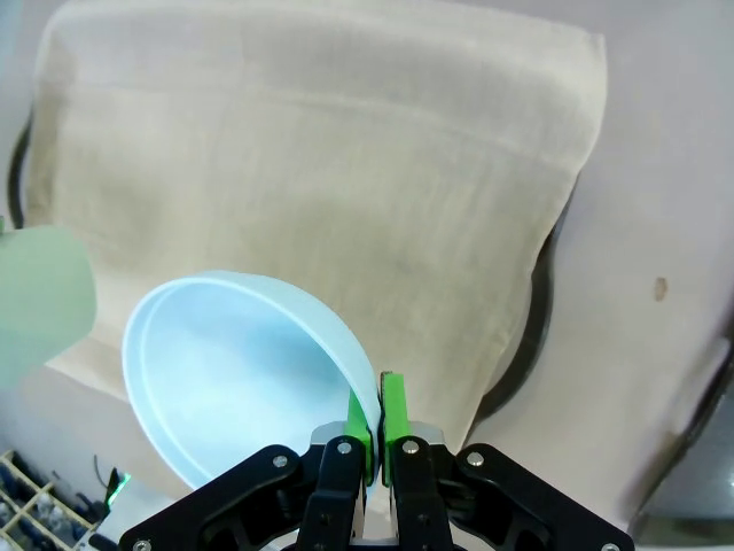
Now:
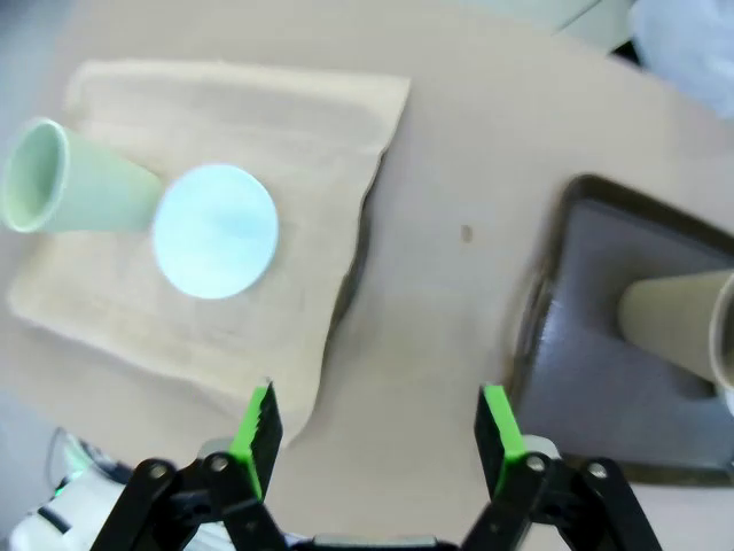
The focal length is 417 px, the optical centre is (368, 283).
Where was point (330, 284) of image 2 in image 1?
[478, 363]
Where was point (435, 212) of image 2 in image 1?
[628, 257]
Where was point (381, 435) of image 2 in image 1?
hidden
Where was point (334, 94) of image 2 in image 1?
[493, 49]
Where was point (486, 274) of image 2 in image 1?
[671, 342]
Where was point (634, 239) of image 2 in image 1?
out of view
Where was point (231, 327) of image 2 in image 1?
hidden
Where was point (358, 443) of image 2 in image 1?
hidden
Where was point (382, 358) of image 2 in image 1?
[525, 437]
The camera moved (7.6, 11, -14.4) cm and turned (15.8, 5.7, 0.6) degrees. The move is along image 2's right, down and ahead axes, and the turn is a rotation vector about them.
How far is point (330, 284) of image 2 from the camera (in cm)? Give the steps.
In image 1: (478, 363)
Lens distortion: small
Without the rotation = (478, 363) rotated by (-15.8, -5.7, -0.6) degrees = (444, 488)
Disparity in y = 488 - 284 = 204 px
Pixels from centre = 488 - 283 = 205 px
Depth = (focal length * move down - pixels from centre * move ahead) / disparity = (417 * 11 - 205 * (-14.4)) / 204 = (4587 - (-2952)) / 204 = 7539 / 204 = 37.0 cm
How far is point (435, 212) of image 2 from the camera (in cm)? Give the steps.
In image 1: (628, 257)
Lens distortion: too large to triangulate
Depth by eye ≈ 37.5 cm
